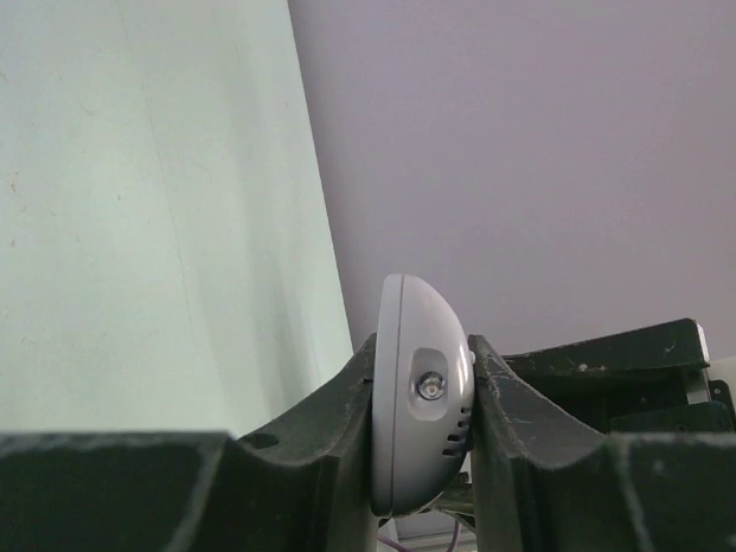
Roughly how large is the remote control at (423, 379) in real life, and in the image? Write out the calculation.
Actual size ≈ 4.4 cm
Opposite edges: (419, 507), (427, 283)
Size in the image = √((427 − 419)² + (507 − 283)²) = 224 px
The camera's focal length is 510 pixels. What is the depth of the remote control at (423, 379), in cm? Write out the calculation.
Depth = focal length × actual size / size in the image = 510 × 4.4 / 224 = 10.0 cm
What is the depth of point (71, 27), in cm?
30.0
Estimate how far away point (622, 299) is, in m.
0.802
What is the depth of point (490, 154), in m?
0.811
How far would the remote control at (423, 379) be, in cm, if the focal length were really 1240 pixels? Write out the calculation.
Depth = focal length × actual size / size in the image = 1240 × 4.4 / 224 = 24.4 cm
